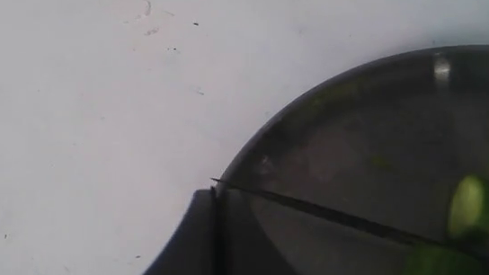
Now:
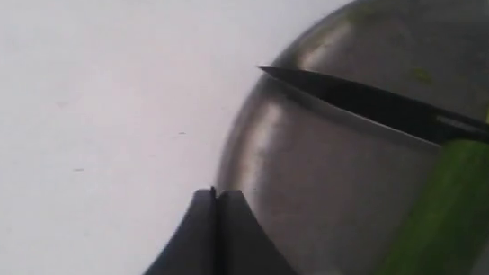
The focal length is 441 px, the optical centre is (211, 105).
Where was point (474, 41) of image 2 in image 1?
[430, 123]
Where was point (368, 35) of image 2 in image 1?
[322, 126]
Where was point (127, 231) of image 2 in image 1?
out of view
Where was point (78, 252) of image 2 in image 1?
out of view
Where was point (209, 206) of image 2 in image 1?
on the gripper
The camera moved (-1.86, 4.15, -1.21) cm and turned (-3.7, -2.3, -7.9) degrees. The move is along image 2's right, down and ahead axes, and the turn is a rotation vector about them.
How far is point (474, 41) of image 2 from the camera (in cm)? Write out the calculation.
Same point in image 1: (430, 123)
Lens distortion: small
Without the rotation = (430, 123) rotated by (3.7, 2.3, 7.9) degrees = (449, 126)
Disparity in y = 126 - 41 = 85 px
Pixels from centre = 126 - 105 = 21 px
Depth = (focal length * move down - pixels from centre * move ahead) / disparity = (441 * 4.15 - 21 * (-1.21)) / 85 = (1830.15 - (-25.41)) / 85 = 1855.56 / 85 = 21.8 cm
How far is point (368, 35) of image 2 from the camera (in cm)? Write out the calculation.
Same point in image 1: (322, 126)
Lens distortion: small
Without the rotation = (322, 126) rotated by (3.7, 2.3, 7.9) degrees = (339, 114)
Disparity in y = 114 - 35 = 79 px
Pixels from centre = 114 - 105 = 9 px
Depth = (focal length * move down - pixels from centre * move ahead) / disparity = (441 * 4.15 - 9 * (-1.21)) / 79 = (1830.15 - (-10.89)) / 79 = 1841.04 / 79 = 23.3 cm
